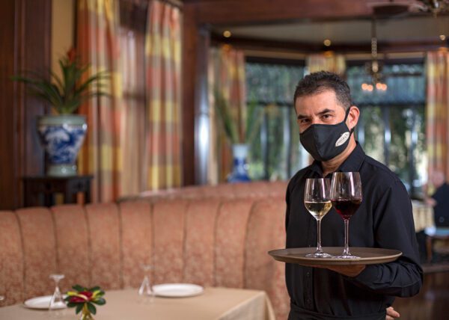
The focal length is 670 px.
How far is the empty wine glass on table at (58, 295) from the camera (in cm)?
269.3
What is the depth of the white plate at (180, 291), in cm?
317.8
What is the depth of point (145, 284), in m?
3.012
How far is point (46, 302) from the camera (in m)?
2.857
